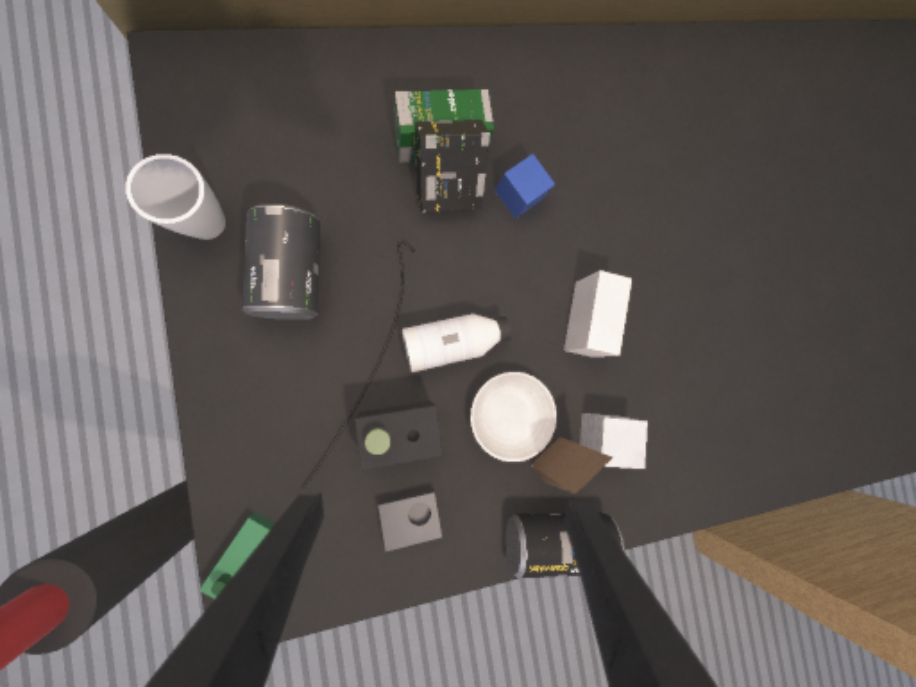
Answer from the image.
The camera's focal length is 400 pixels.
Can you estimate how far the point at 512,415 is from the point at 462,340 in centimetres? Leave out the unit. 12.4
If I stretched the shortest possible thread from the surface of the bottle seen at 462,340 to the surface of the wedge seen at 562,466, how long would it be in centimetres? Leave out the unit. 14.1
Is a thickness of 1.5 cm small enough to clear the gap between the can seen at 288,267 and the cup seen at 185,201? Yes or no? Yes.
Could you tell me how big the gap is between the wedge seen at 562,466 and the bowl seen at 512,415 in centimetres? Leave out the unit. 1.3
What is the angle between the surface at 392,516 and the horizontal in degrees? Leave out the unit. 0
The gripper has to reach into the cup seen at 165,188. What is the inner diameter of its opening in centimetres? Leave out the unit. 5.9
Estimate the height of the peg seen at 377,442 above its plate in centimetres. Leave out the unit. 1.4
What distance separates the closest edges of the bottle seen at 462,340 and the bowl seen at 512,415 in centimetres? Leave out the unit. 2.9
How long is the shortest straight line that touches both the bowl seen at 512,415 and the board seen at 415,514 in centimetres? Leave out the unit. 7.5
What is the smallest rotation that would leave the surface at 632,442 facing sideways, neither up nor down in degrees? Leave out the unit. 90
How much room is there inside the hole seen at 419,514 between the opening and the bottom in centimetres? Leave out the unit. 1.2
